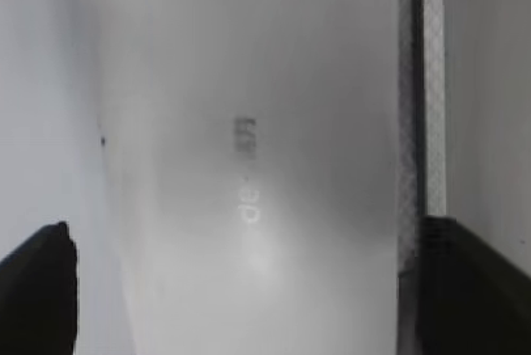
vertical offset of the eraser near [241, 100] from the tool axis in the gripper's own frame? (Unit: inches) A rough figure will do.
1 inch up

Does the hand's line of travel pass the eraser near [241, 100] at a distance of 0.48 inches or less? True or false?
False

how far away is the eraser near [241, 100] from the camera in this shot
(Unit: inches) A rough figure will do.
Roughly 5 inches

